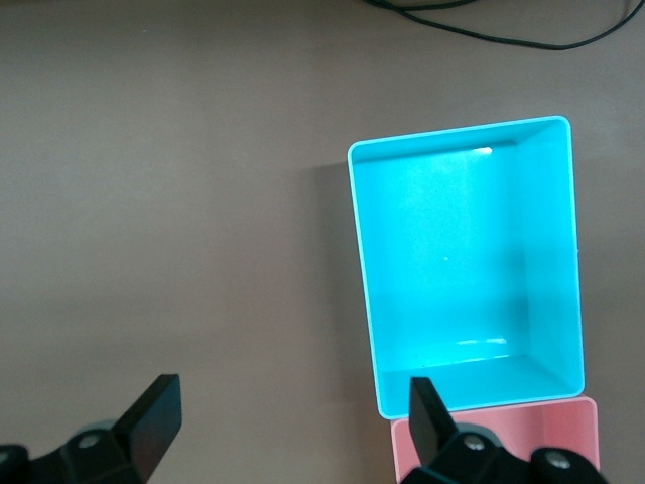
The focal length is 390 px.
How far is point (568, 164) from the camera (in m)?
0.415
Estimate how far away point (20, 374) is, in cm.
55.0
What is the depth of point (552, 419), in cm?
52.9
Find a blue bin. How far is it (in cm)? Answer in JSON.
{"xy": [465, 211], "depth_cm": 52.4}
